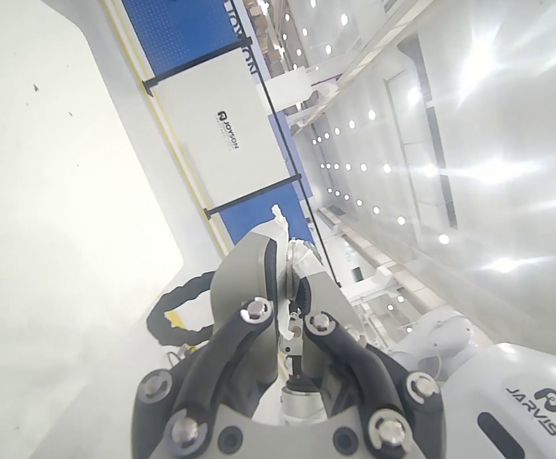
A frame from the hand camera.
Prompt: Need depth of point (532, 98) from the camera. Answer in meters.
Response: 3.244 m.

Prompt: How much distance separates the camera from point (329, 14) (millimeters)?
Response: 5905 mm.

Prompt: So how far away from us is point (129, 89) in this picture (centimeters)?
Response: 254.6 cm.

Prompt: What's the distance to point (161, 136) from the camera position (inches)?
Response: 115.7 in.

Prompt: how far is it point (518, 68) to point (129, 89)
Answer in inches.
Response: 179.2 in.

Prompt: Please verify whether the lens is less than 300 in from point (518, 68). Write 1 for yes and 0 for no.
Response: 1

